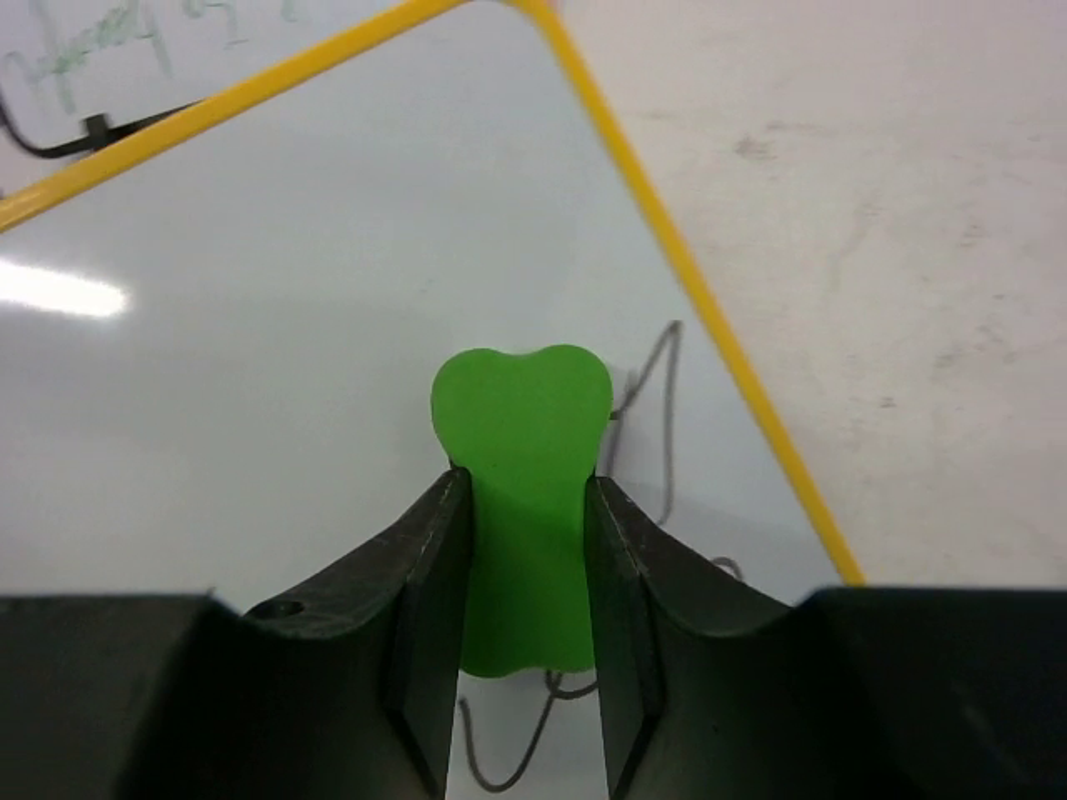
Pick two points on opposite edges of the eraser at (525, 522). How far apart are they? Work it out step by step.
Actual size ≈ 6.8 cm
Opposite edges: (519, 355), (532, 667)
Size in pixels = √((532 - 519)² + (667 - 355)²) = 312 px
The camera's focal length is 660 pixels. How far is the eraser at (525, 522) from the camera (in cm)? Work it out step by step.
Depth = focal length × actual size / size in pixels = 660 × 6.8 / 312 = 14.4 cm
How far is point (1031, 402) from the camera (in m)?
0.218
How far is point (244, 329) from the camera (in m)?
0.305
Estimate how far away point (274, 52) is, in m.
0.342
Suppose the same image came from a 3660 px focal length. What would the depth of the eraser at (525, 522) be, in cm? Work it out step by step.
Depth = focal length × actual size / size in pixels = 3660 × 6.8 / 312 = 79.8 cm
